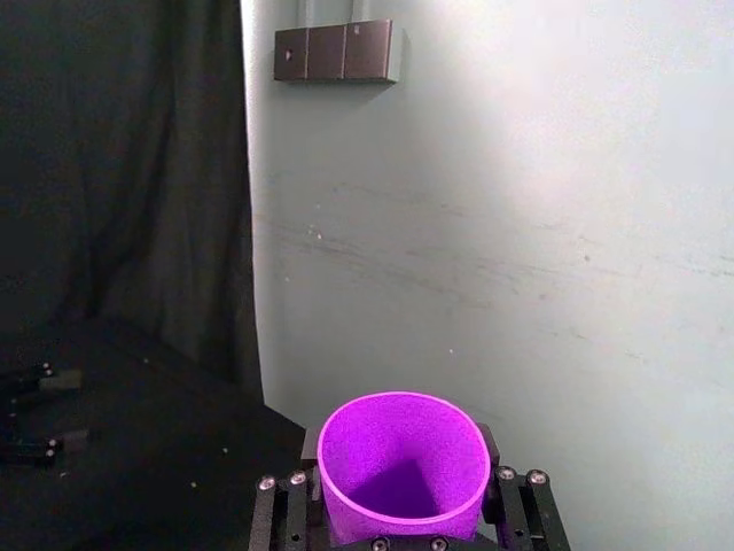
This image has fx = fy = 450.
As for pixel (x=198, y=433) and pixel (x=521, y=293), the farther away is pixel (x=521, y=293).
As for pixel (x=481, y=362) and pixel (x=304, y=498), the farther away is pixel (x=481, y=362).
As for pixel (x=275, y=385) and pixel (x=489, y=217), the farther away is pixel (x=275, y=385).
